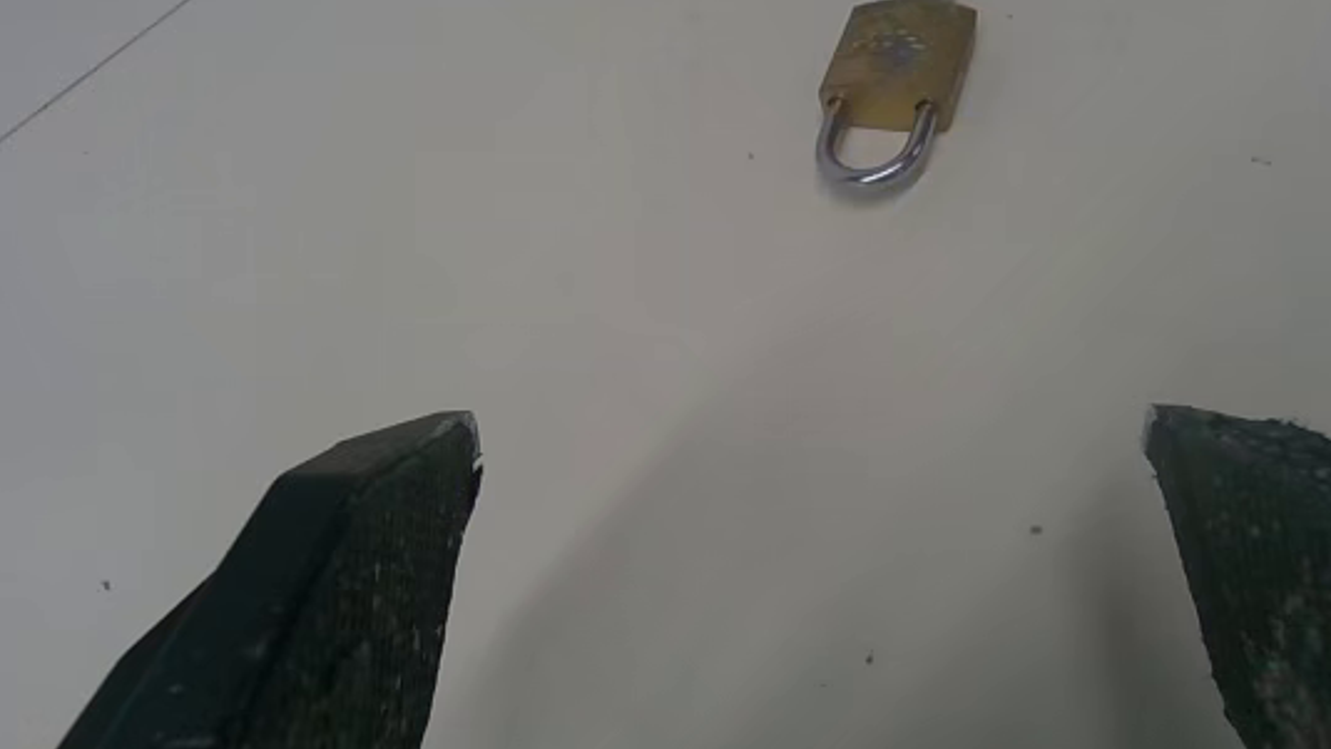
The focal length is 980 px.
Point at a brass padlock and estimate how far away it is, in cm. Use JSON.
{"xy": [896, 70], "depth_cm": 16.0}
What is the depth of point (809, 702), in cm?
12.2
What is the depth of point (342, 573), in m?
0.068
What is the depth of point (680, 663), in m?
0.128
